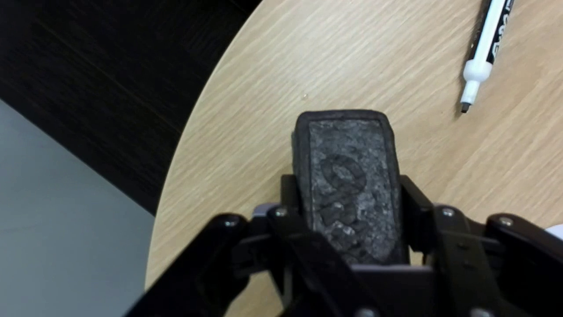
Report the depth value at the eraser at <345, 141>.
A: 25.2 cm B: 16.5 cm C: 10.9 cm
Answer: B
What depth does the camera see the spot at <531, 122> at?
A: 24.0 cm B: 51.9 cm
Answer: A
Is the camera closer to the spot at <352, 48> than to the spot at <314, 214>?
A: Yes B: No
Answer: B
Depth to the spot at <58, 19>, please.
A: 49.3 cm B: 94.5 cm
Answer: B
distance from camera to the spot at <345, 190>?
A: 25.4 cm B: 15.4 cm
Answer: B
